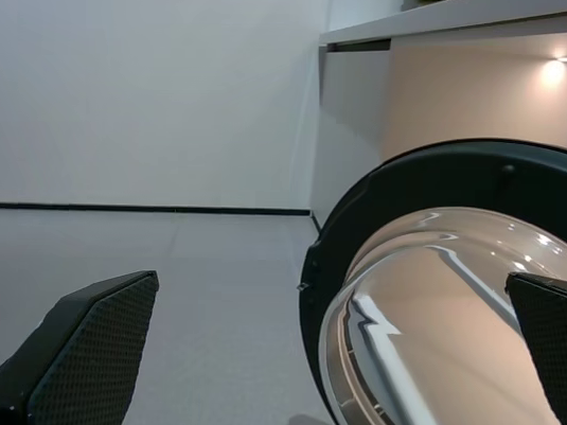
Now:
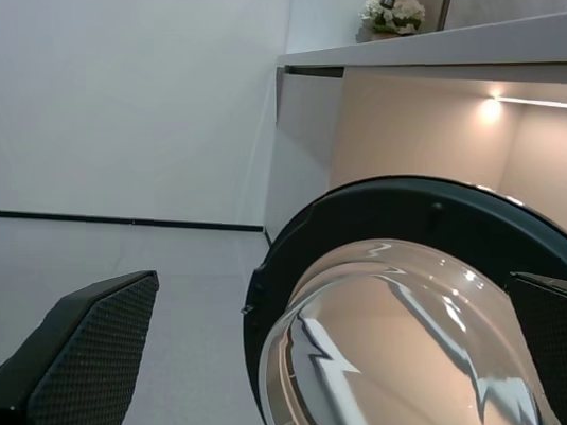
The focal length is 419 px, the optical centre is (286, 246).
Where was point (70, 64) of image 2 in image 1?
[118, 57]
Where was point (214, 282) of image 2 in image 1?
[264, 265]
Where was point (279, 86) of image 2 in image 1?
[321, 66]
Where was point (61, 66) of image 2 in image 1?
[110, 60]
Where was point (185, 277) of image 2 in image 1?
[236, 261]
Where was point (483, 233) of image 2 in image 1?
[561, 194]
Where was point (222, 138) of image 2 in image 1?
[266, 122]
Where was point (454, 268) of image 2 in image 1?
[525, 233]
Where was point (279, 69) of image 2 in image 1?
[321, 48]
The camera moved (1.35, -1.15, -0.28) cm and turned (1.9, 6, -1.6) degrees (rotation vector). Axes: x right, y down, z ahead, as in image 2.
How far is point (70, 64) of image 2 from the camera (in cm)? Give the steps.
Match in image 1: (118, 57)
Lens distortion: small
Without the rotation = (118, 57) rotated by (-1.9, -6, 1.6) degrees = (73, 59)
Disparity in y = 59 - 64 = -5 px, too small to triangulate
Depth by eye ≈ 130.6 cm
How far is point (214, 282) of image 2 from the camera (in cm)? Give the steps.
Match in image 1: (264, 265)
Lens distortion: small
Without the rotation = (264, 265) rotated by (-1.9, -6, 1.6) degrees = (219, 278)
Disparity in x = 219 - 214 = 5 px, too small to triangulate
Depth by eye ≈ 127.4 cm
